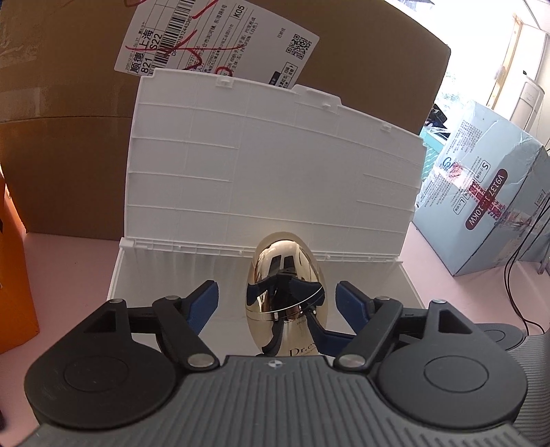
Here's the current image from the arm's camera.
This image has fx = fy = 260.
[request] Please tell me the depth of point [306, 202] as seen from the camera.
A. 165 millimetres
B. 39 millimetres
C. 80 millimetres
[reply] A
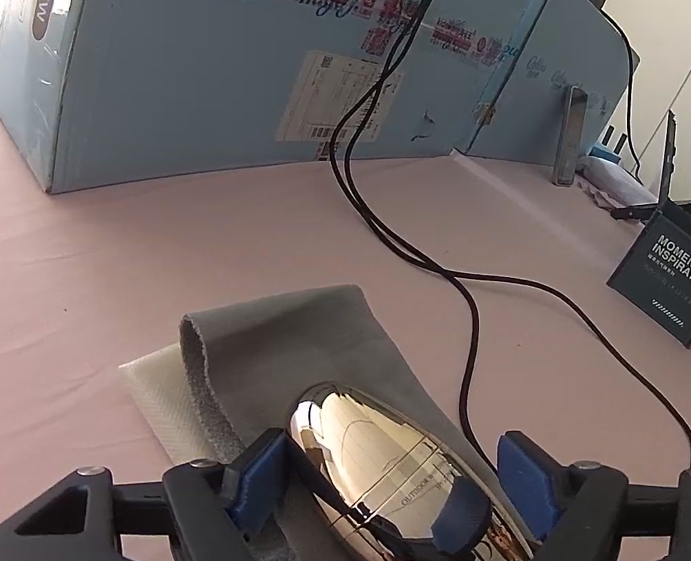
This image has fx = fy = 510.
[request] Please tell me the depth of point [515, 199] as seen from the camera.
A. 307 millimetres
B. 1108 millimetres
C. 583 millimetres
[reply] C
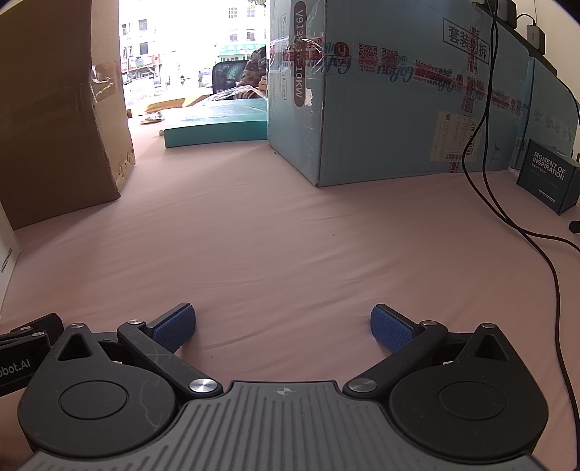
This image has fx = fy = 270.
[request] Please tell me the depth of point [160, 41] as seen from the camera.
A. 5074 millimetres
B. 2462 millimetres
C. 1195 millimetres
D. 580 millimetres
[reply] B
